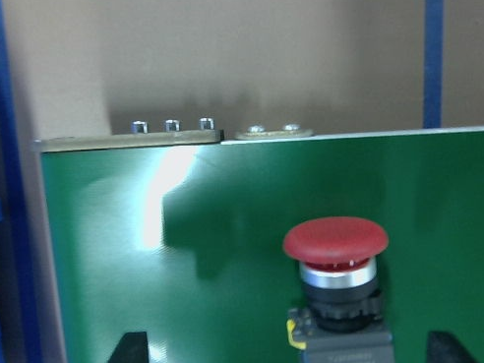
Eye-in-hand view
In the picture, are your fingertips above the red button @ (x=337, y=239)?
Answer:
no
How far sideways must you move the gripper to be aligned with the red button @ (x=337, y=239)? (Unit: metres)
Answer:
right 0.021
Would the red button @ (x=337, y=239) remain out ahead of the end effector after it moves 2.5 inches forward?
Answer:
no
